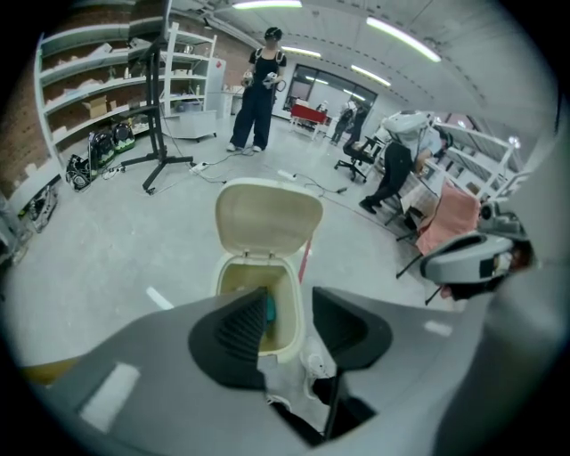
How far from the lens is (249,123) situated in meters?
1.453

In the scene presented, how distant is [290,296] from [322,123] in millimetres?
4124

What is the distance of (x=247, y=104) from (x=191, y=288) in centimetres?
189.7

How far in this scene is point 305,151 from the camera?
2355mm

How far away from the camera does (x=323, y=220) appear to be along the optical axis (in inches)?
46.07

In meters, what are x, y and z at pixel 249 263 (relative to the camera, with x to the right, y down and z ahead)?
(-0.099, 0.112, 0.346)

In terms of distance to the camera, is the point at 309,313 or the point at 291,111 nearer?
the point at 309,313

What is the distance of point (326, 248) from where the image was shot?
961mm

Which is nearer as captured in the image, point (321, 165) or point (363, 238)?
point (363, 238)

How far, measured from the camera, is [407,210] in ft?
3.923

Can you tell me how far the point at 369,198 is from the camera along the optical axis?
1510 millimetres

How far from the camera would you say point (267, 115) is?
143.1 centimetres

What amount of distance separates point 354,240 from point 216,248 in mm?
1090

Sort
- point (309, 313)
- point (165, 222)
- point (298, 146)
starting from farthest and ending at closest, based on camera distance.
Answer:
point (298, 146), point (165, 222), point (309, 313)

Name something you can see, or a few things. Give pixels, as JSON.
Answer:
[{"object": "trash", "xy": [268, 310]}]

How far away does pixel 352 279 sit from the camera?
33.20 inches

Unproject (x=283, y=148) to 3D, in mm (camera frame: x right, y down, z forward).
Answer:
(-54, -1277, 2163)

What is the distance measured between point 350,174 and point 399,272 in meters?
1.888
